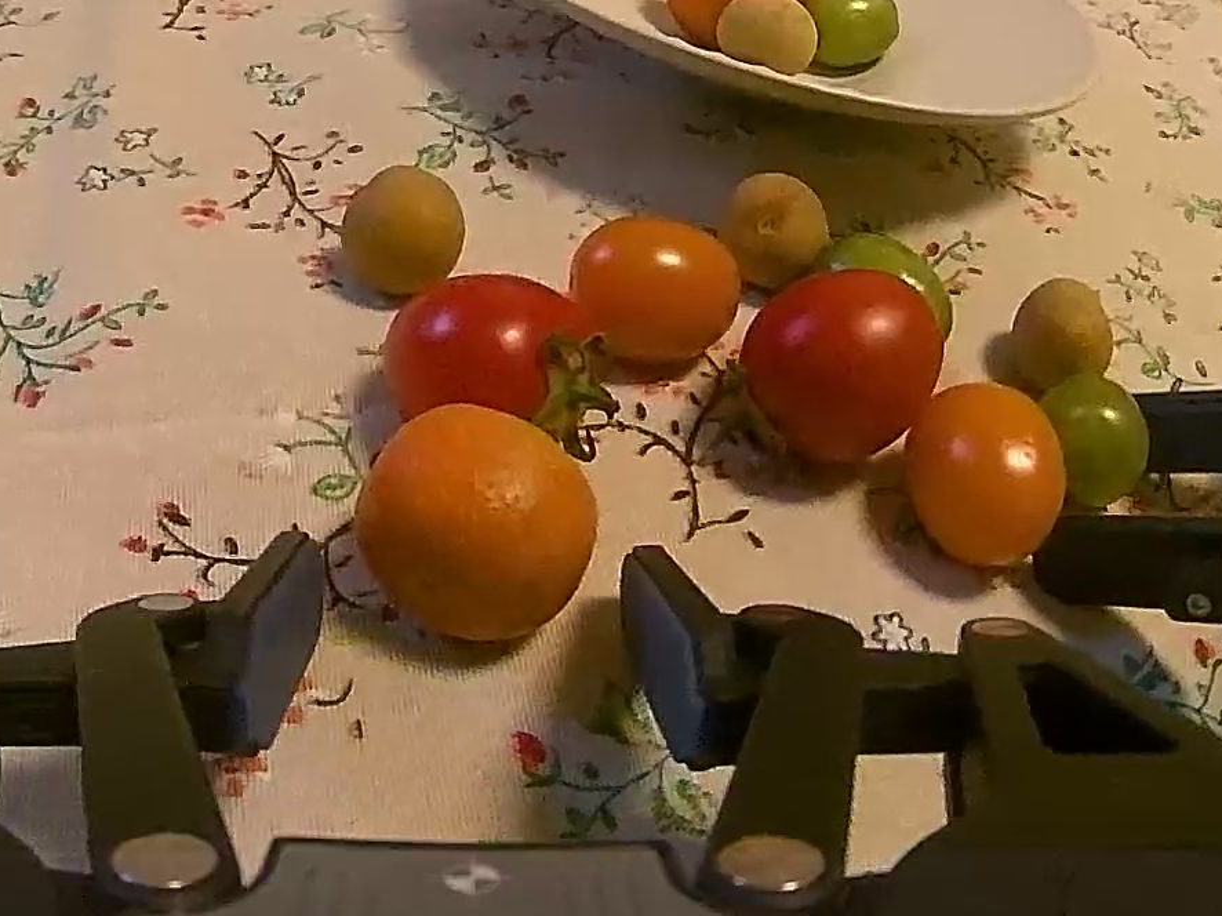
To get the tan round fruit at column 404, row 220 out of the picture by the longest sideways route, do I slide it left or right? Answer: right
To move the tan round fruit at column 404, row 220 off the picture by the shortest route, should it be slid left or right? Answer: left
